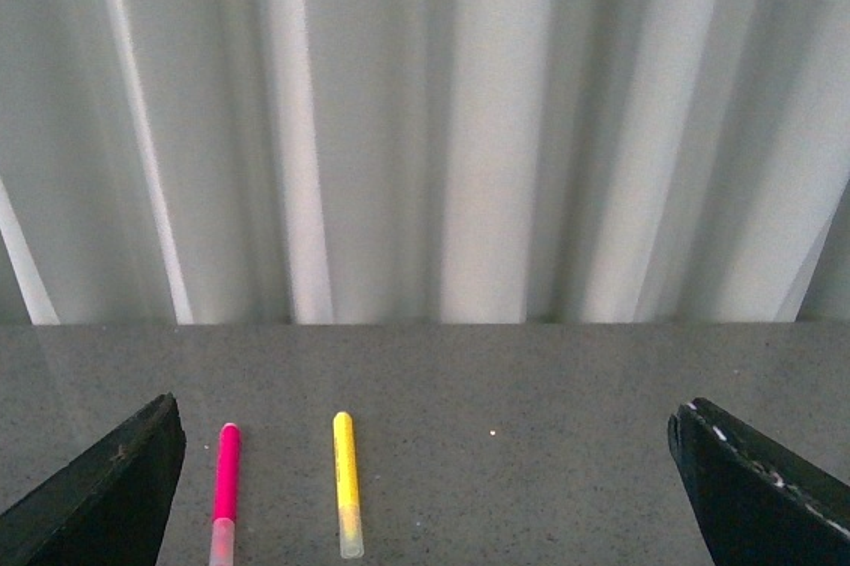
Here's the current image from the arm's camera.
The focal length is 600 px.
up/down move to align with the pink pen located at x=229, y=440 (tool frame) (centimetres): down 28.2
up/down move to align with the yellow marker (tool frame) (centimetres): down 28.2
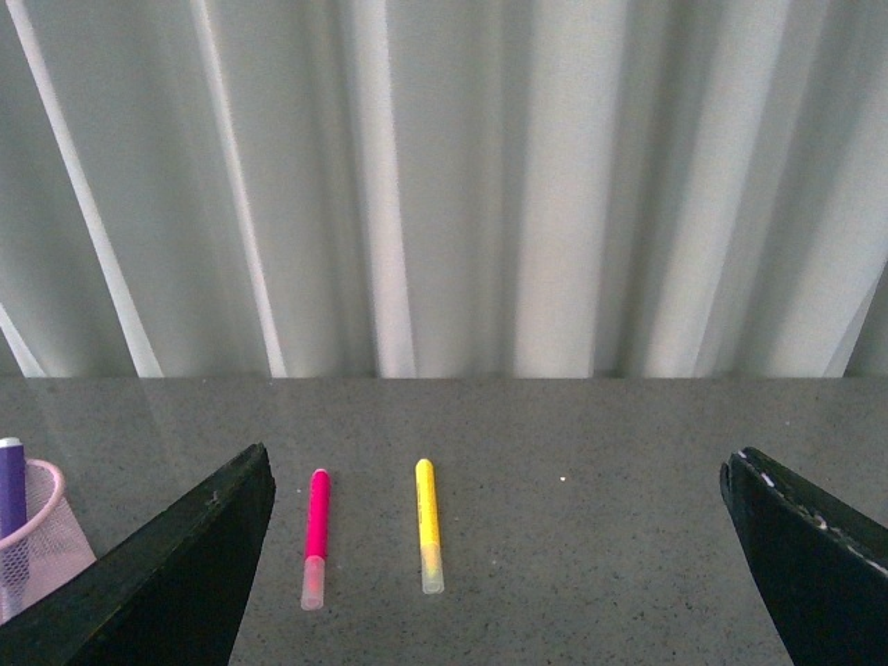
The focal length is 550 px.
up/down move to align with the pink pen (tool frame) (centimetres): down 28.1
up/down move to align with the yellow marker (tool frame) (centimetres): down 28.1
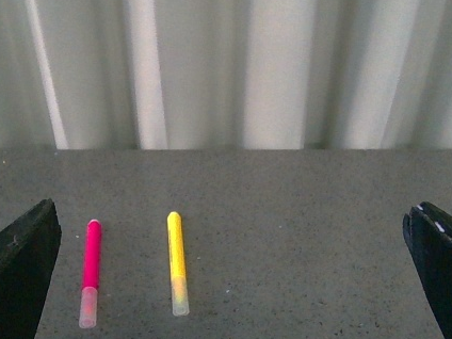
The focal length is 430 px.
up/down move to align with the pink pen (tool frame) (centimetres): down 28.1
up/down move to align with the yellow marker (tool frame) (centimetres): down 28.2
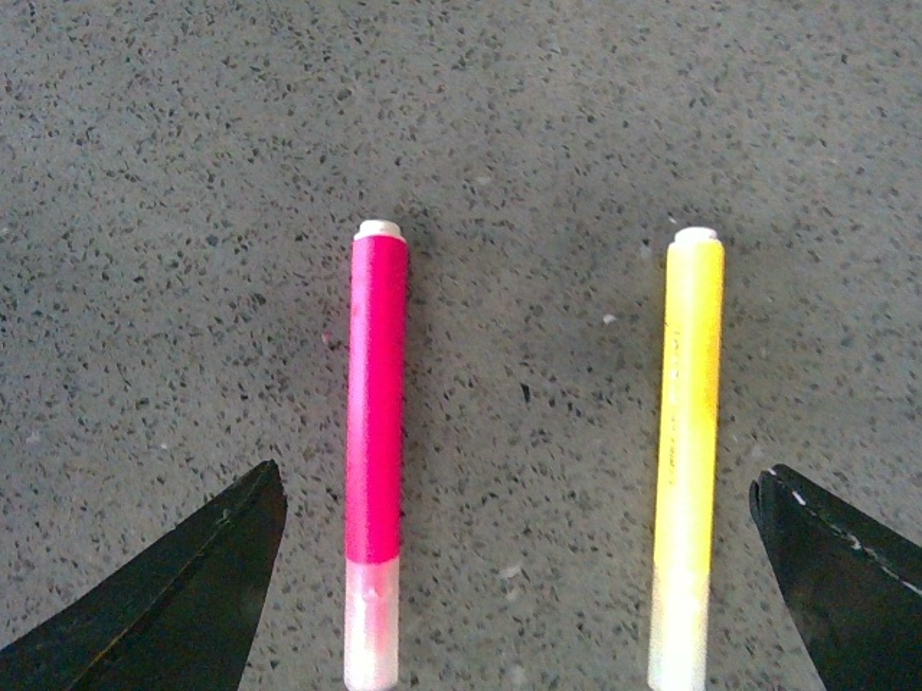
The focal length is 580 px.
up/down move to align with the pink pen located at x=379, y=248 (tool frame) (centimetres): up 1.5
up/down move to align with the yellow marker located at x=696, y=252 (tool frame) (centimetres): up 1.4
